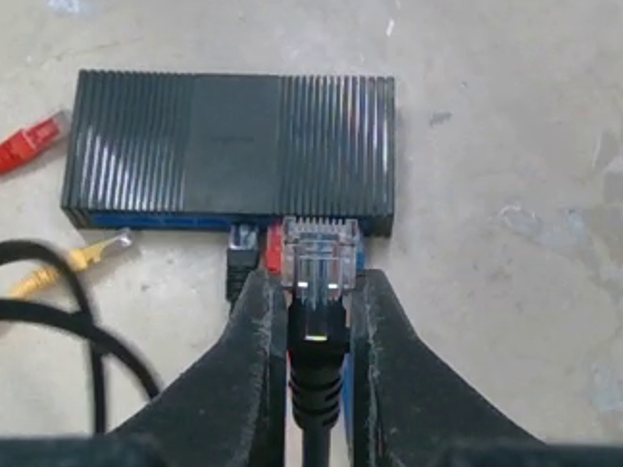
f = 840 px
<question>What's the camera depth reading for the spot at pixel <222, 396>? Measure in cm. Answer in JSON.</question>
<answer>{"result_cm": 8.9}</answer>
<question>Tell me the distance from the viewpoint to the switch near <233, 143>. Measure in cm. Answer in JSON.</question>
<answer>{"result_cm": 35.8}</answer>
<question>Tell me whether the spot at pixel <331, 279> is closer to the camera than the spot at pixel <108, 323>. Answer in JSON.</question>
<answer>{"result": true}</answer>
<question>The spot at pixel <129, 18> and the spot at pixel <181, 429>: which one is nearer to the camera? Answer in JSON.</question>
<answer>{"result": "spot at pixel <181, 429>"}</answer>
<question>What distance is the spot at pixel <554, 22> from the camera at? Measure in cm. Answer in JSON.</question>
<answer>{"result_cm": 40.4}</answer>
<question>Not the pixel distance, the real one: how far is the spot at pixel <222, 396> from the spot at pixel <181, 429>? Measure in cm. Answer in JSON.</question>
<answer>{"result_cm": 1.0}</answer>
